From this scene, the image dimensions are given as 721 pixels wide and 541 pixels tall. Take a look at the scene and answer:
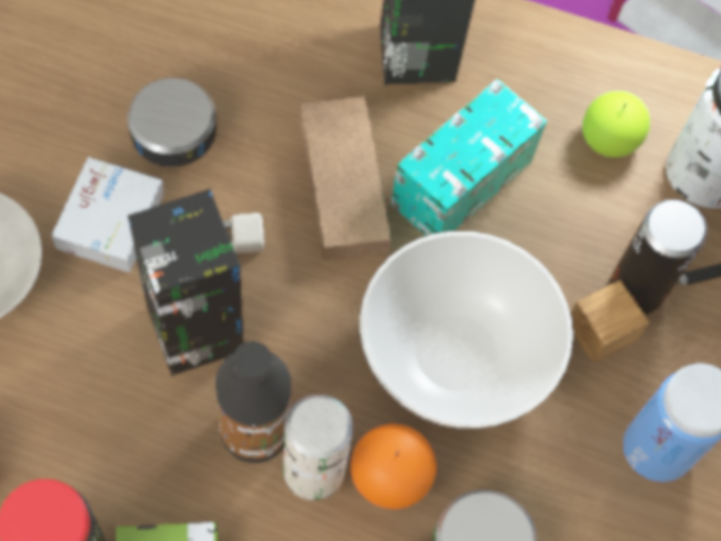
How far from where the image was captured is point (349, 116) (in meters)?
1.282

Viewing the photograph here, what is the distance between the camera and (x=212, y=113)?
1.269 m

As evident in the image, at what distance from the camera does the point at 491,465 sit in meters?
1.176

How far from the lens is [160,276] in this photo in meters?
1.026

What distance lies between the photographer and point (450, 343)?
1.218 metres

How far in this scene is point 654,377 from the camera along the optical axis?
4.006 feet

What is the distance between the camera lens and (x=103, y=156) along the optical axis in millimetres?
1281
